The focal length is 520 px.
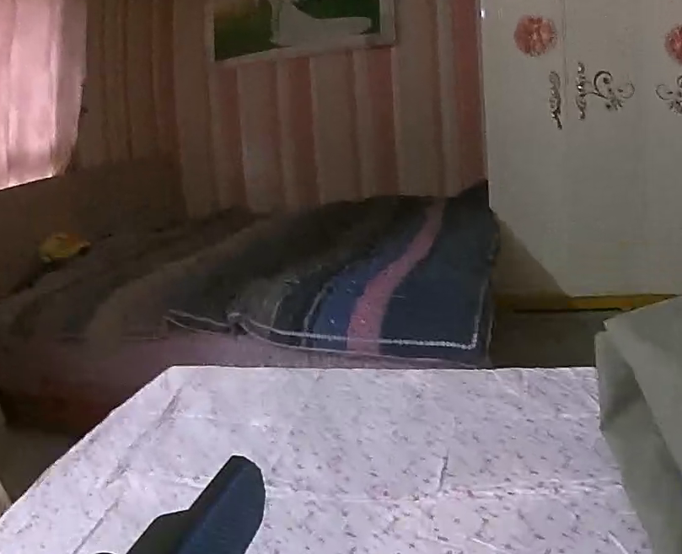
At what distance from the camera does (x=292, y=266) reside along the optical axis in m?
1.763

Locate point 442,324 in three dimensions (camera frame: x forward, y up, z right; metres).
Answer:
(1.235, -0.113, 0.243)

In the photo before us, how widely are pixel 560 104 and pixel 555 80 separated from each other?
12.1cm

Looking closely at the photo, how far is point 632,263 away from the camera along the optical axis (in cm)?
230.7

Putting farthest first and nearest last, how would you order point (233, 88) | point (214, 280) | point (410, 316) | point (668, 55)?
point (233, 88) → point (668, 55) → point (214, 280) → point (410, 316)

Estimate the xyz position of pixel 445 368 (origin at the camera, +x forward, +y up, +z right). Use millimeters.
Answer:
(1209, -216, 246)

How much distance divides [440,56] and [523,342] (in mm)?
1779

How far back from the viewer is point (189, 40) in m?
3.324

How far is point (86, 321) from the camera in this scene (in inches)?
66.59

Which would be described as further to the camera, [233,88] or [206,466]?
[233,88]

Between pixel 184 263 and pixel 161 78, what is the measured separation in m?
2.039

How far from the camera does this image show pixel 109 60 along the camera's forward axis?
2.976 meters

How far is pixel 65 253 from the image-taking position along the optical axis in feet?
7.916

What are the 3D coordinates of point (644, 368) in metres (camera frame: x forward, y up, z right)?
(0.271, -0.054, 0.180)

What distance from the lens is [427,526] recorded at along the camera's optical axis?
28.3cm

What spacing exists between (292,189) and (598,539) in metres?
3.281

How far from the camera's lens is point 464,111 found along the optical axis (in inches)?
115.50

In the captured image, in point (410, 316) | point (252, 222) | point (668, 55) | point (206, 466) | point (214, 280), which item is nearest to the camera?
point (206, 466)

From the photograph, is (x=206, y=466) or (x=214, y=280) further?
(x=214, y=280)

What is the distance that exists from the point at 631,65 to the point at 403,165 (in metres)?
1.487

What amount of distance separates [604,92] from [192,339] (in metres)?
2.086

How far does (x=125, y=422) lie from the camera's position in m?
0.466

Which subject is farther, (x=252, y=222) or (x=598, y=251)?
(x=252, y=222)
